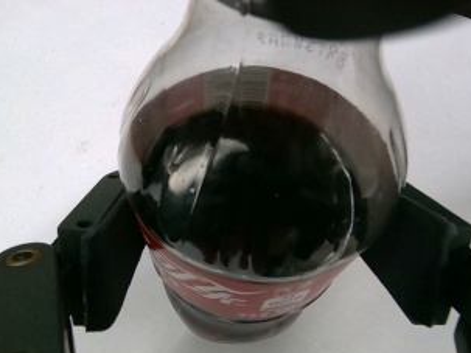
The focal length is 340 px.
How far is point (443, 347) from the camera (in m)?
0.184
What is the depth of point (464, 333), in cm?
7.2
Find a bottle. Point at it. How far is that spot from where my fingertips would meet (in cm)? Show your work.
Where the fingertips would meet: at (254, 206), depth ~ 11.2 cm
Bottle: at (263, 154), depth ~ 6.7 cm
Ahead = object depth - fingertip depth = 6.7 - 11.2 = -4.5 cm
Right of the fingertips ~ -0.3 cm
Down from the fingertips ~ -1.3 cm
Distance = sqrt(ahead**2 + right**2 + down**2) = sqrt((-4.5)**2 + (-0.3)**2 + (-1.3)**2) = 4.7 cm
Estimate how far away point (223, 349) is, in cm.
17.8
